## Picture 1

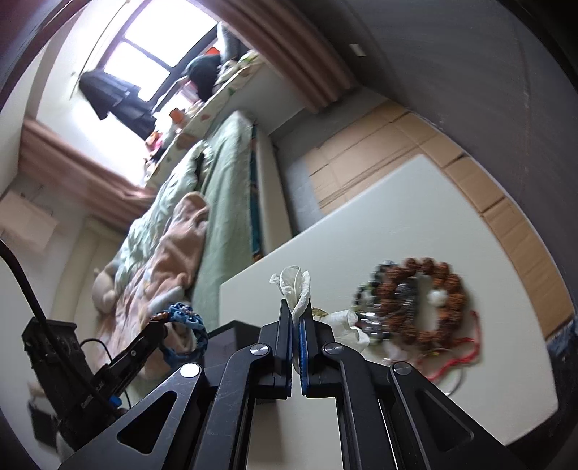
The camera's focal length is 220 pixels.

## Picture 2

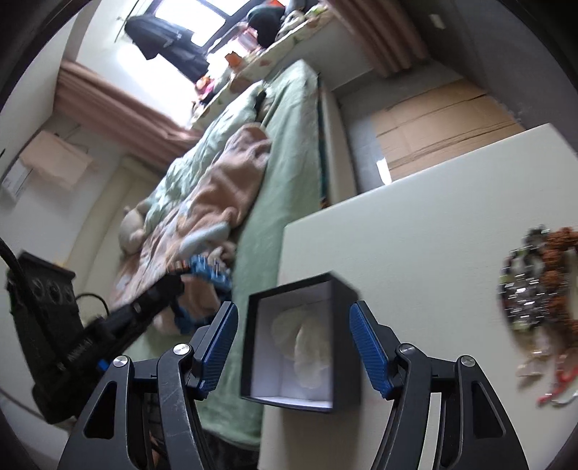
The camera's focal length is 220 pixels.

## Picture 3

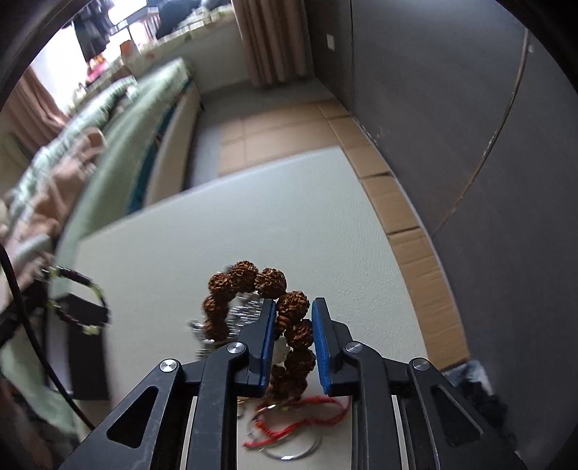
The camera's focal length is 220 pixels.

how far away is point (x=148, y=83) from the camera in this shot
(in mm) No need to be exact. about 695 millimeters
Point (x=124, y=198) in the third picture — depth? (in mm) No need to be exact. about 421 millimeters
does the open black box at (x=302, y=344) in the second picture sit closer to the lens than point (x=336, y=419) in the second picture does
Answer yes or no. no
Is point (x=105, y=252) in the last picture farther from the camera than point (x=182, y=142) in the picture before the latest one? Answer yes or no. no
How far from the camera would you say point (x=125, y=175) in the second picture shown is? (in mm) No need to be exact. about 1863 millimeters
